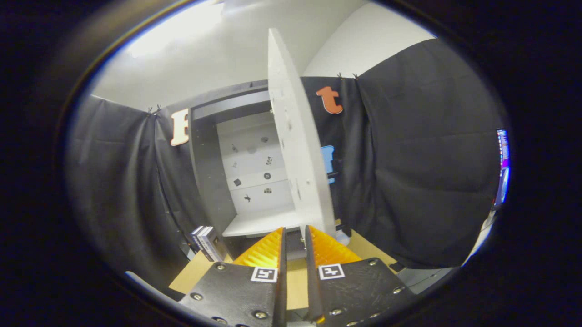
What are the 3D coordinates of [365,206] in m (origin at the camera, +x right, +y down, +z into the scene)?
(0.183, 0.112, 0.346)

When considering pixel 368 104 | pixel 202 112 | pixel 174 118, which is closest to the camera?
pixel 202 112

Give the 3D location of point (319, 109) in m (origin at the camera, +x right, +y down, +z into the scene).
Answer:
(0.055, -0.156, 0.307)

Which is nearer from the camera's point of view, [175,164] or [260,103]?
[260,103]

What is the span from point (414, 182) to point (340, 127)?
219mm

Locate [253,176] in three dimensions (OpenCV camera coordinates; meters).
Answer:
(-0.062, 0.012, 0.214)

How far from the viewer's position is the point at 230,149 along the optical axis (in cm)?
20.7

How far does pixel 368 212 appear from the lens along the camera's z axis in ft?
1.14

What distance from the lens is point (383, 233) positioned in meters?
0.32

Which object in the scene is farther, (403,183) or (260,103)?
(403,183)

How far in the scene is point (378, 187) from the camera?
33.6 centimetres

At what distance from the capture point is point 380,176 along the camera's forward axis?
326 millimetres

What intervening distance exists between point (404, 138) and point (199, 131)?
359 mm

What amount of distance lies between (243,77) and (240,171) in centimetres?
66.9

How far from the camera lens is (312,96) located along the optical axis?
0.30m

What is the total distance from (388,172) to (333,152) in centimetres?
14.4

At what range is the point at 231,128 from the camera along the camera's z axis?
0.20m

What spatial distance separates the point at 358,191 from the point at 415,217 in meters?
0.17

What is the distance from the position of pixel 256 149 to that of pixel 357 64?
16.91 inches

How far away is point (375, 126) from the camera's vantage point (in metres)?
0.32

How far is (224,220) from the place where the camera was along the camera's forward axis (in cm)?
16.4

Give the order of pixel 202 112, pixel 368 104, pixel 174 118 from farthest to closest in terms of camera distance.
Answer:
pixel 368 104, pixel 174 118, pixel 202 112

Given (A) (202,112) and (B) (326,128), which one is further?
(B) (326,128)
